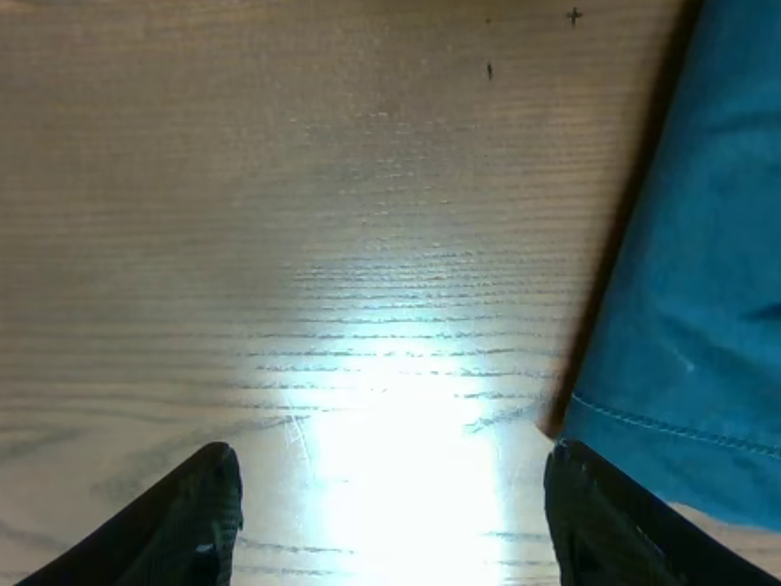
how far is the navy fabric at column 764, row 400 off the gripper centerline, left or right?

Just about 0.162 metres right.

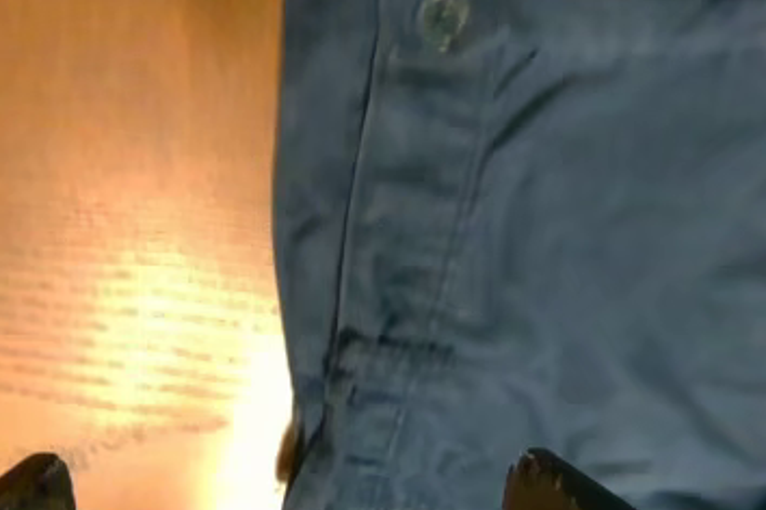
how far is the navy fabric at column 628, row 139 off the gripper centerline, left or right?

Just about 0.117 metres right.

